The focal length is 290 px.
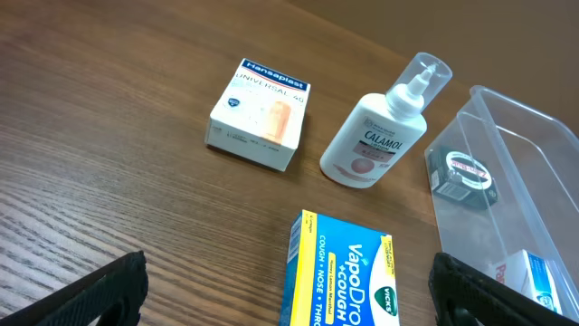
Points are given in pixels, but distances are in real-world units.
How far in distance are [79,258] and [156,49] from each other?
0.249 metres

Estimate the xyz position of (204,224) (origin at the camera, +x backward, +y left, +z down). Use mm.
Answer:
(-228, 67, 47)

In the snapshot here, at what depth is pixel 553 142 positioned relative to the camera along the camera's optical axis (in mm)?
334

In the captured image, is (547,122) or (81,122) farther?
(547,122)

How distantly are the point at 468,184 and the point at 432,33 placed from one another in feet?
1.238

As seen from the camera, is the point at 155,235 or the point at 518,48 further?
the point at 518,48

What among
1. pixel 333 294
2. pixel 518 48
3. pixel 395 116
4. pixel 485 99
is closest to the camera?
pixel 333 294

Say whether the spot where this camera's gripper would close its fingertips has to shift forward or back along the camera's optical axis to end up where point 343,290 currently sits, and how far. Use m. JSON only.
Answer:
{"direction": "forward", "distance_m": 0.103}

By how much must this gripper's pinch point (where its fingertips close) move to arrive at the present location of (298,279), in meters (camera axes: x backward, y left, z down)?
(-0.101, -0.007, 0.044)

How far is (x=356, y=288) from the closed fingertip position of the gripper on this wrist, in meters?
0.128

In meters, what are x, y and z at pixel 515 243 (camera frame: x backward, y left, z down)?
(-0.215, -0.166, 0.059)

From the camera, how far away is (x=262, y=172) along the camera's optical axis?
27.9cm

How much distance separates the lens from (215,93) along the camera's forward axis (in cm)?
32.5

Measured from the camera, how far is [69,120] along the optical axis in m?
0.245

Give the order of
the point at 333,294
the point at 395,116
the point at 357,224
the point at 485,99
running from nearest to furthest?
1. the point at 333,294
2. the point at 395,116
3. the point at 357,224
4. the point at 485,99

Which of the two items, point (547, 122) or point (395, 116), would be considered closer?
point (395, 116)

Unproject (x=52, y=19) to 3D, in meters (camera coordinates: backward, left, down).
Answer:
(-0.315, 0.258, -0.156)

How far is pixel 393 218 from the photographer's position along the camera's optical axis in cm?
29.7

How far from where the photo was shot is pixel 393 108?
0.228 m

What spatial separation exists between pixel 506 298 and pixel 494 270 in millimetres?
201

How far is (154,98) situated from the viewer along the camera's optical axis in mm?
292

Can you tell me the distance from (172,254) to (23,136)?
15.0 centimetres

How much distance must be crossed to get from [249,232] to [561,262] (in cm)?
21.0

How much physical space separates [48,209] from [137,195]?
55 mm

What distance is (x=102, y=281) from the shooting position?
0.241 ft

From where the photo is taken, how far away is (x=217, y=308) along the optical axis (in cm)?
19.5

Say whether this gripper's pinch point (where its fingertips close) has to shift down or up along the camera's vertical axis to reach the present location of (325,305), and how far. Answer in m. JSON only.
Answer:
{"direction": "down", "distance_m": 0.058}
